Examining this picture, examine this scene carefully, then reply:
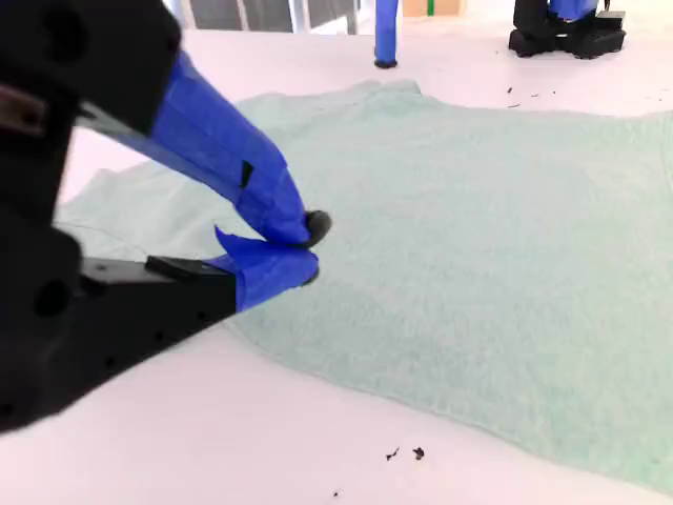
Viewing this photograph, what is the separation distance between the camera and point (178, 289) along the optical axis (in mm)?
97

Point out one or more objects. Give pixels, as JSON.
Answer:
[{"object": "cloth", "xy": [473, 233]}]
